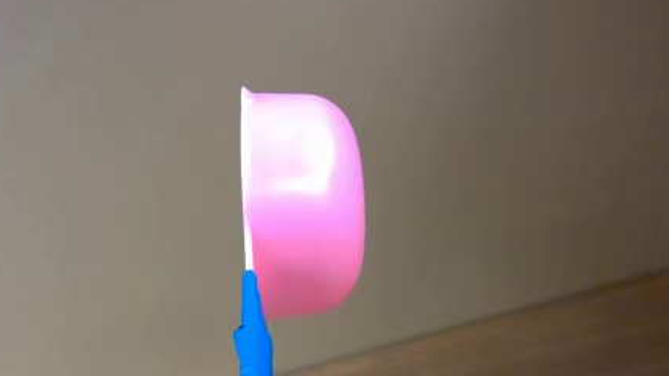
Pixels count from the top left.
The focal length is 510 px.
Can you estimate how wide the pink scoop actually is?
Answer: 31 mm
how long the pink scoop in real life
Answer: 60 mm
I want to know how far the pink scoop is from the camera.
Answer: 128 mm
